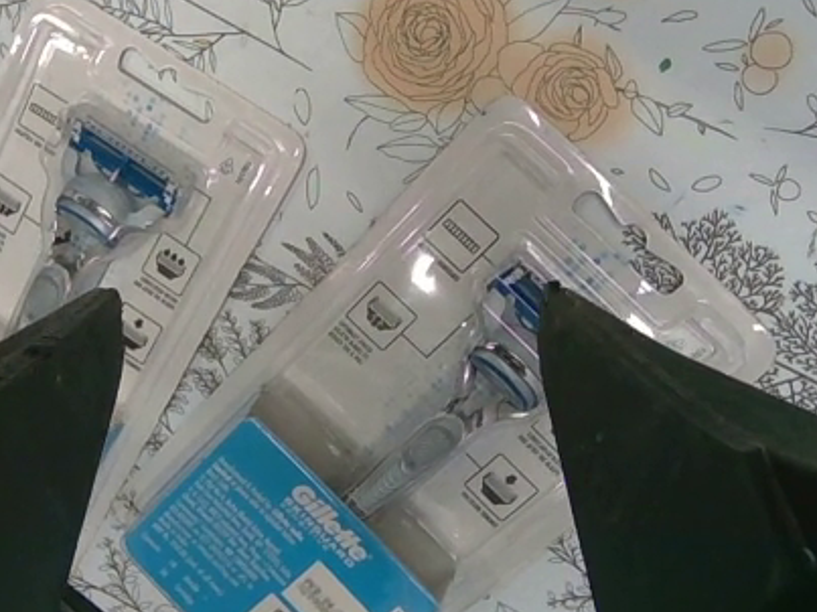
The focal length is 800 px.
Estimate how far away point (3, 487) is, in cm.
9.6
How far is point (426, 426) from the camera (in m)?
0.224
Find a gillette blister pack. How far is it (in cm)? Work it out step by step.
Location: (365, 479)
Edge pixels: (302, 300), (546, 543)
Apparent size = sqrt((546 - 302)^2 + (543 - 300)^2) = 344 px
Actual size: about 10.3 cm
Distance = focal length * actual size / apparent size = 800 * 10.3 / 344 = 24.0 cm
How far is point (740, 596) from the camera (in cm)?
7.5
